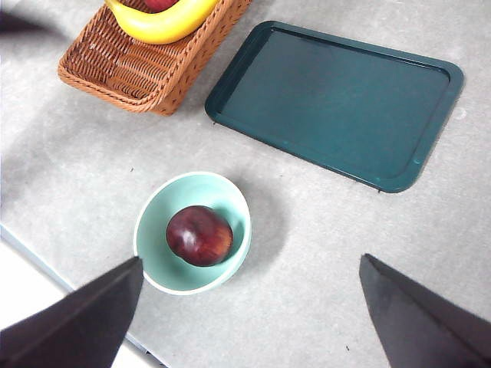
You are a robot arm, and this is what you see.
Q: the move, not forward, that aims the claw at the teal bowl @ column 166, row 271?
A) right 87 mm, down 137 mm
B) right 87 mm, up 137 mm
C) left 87 mm, up 137 mm
D) left 87 mm, down 137 mm
A: D
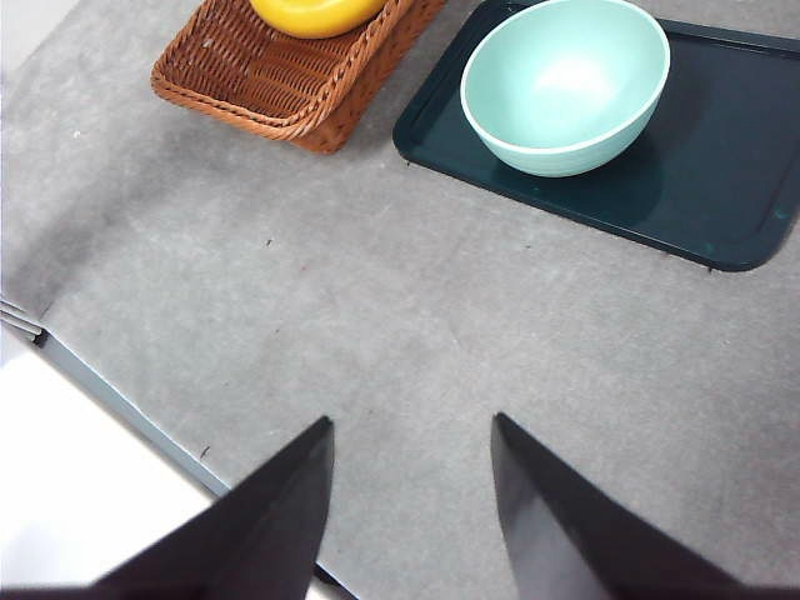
Q: the move, not forward, that aims the claw at the bowl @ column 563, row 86?
A) left 105 mm, down 67 mm
B) right 105 mm, down 67 mm
C) right 105 mm, up 67 mm
D) left 105 mm, up 67 mm
A: C
